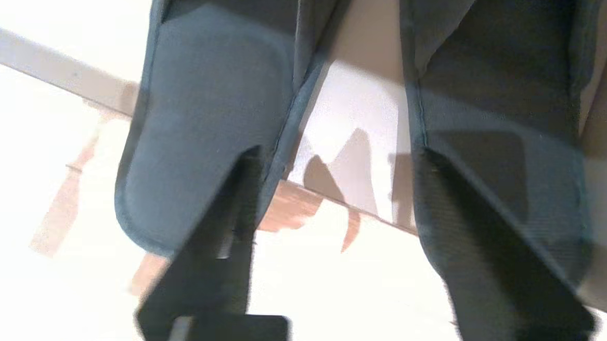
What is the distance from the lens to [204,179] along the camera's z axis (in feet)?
0.527

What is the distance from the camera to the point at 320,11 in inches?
6.69

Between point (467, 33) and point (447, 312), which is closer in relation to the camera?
point (467, 33)

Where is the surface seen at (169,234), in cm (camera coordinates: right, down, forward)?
(-6.2, 3.0, 15.7)

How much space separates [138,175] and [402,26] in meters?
0.154

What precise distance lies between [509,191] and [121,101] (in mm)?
206

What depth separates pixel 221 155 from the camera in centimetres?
16.3

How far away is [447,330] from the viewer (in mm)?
241

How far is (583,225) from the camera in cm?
16.3

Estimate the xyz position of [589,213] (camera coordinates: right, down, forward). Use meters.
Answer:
(0.146, 0.022, 0.164)

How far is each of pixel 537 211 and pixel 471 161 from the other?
42mm

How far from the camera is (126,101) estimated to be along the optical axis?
17.7 centimetres

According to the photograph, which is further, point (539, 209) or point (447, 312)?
point (447, 312)

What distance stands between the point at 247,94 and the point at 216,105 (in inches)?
0.64

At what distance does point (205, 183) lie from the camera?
160 mm

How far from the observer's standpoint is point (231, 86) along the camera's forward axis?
6.71 inches
